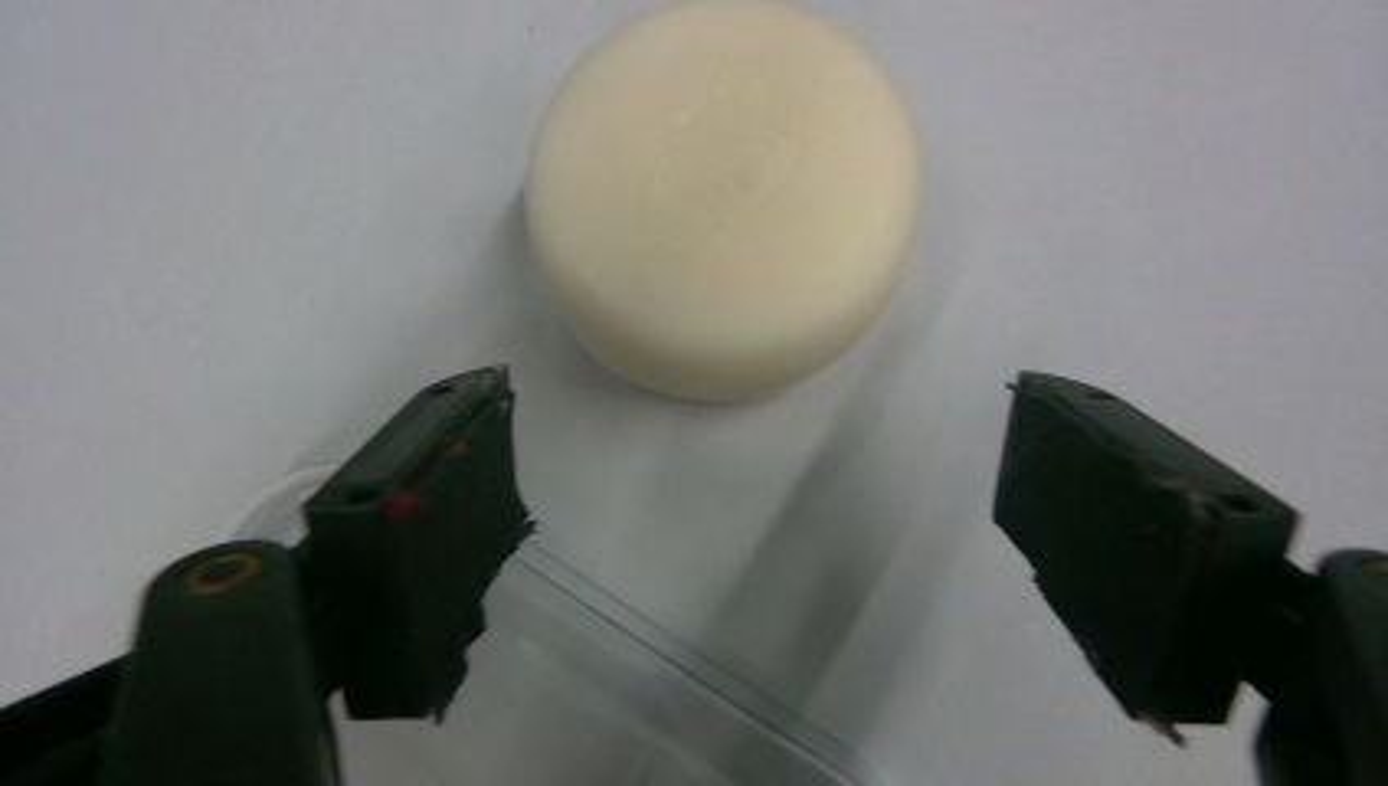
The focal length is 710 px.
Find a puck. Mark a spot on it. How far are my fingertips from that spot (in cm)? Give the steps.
Where the fingertips would meet: pixel (754, 440), depth ~ 11.4 cm
Puck: pixel (721, 185), depth ~ 11.0 cm
Forward = object depth - fingertip depth = 11.0 - 11.4 = -0.4 cm
Right of the fingertips ~ -0.5 cm
Down from the fingertips ~ -4.0 cm
Distance = sqrt(forward**2 + right**2 + down**2) = sqrt((-0.4)**2 + (-0.5)**2 + (-4.0)**2) = 4.1 cm
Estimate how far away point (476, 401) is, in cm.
8.9
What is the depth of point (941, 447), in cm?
13.8
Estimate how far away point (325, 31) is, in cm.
16.4
